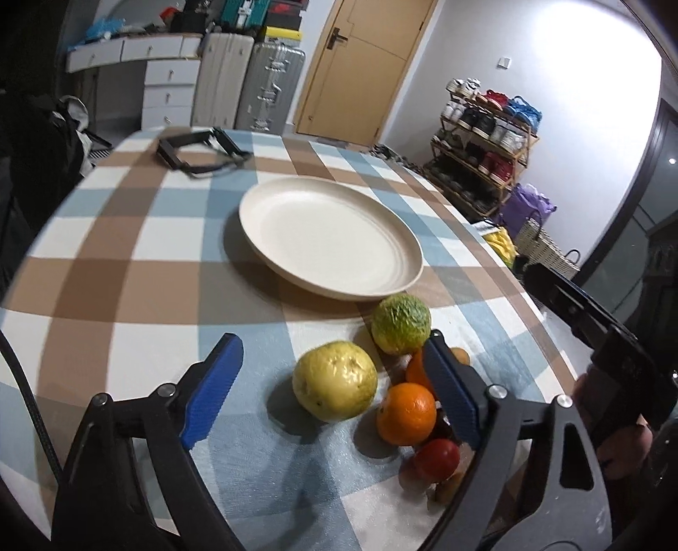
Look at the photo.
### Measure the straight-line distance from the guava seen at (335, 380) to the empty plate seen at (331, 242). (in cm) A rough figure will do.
about 19 cm

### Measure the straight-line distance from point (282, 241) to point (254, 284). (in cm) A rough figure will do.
about 7 cm

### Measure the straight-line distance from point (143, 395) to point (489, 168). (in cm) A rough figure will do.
about 207 cm

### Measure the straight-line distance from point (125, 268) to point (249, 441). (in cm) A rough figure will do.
about 18 cm

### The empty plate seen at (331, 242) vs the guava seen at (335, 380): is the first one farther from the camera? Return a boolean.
true

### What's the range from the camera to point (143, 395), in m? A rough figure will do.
about 0.12 m

